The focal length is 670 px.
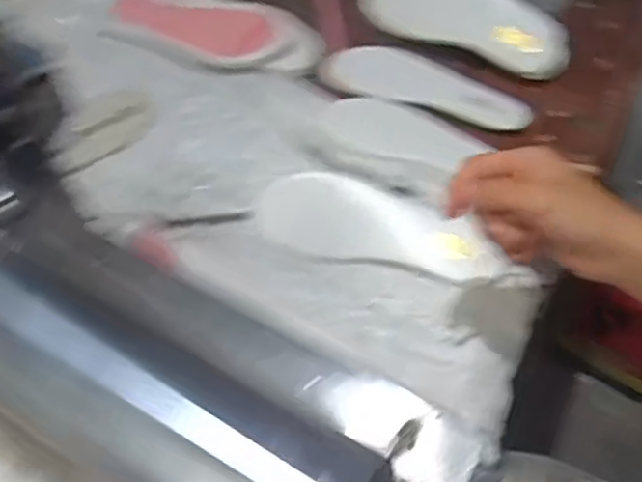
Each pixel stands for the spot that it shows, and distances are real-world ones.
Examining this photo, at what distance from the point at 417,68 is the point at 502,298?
1.053 feet

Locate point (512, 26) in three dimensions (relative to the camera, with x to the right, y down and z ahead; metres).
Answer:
(0.221, -0.248, 0.755)

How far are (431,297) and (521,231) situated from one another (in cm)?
16.2

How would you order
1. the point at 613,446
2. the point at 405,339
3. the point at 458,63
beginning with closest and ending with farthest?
the point at 405,339
the point at 458,63
the point at 613,446

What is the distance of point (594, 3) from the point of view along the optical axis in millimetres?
850

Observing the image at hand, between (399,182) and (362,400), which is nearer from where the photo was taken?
(362,400)

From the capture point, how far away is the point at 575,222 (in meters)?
0.417

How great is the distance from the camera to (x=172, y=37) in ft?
2.652

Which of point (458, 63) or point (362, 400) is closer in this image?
point (362, 400)

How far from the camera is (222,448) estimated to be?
20.0cm

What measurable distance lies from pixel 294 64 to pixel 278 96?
0.057m

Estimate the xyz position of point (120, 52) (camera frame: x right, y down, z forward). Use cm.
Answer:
(-22.6, -21.5, 80.5)

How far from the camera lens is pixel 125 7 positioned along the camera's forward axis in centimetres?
83.4

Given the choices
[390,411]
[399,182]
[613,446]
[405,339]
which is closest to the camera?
[390,411]

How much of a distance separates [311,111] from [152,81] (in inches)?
7.03

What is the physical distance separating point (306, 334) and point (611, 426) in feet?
3.346

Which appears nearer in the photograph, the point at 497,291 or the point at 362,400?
the point at 362,400

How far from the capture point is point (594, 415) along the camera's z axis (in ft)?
4.401

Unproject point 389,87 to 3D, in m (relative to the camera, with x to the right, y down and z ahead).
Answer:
(0.078, -0.174, 0.757)

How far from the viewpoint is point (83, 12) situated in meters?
0.833

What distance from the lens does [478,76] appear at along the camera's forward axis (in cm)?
76.7

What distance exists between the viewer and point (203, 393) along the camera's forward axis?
0.700 ft

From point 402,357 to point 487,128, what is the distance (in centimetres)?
29.1
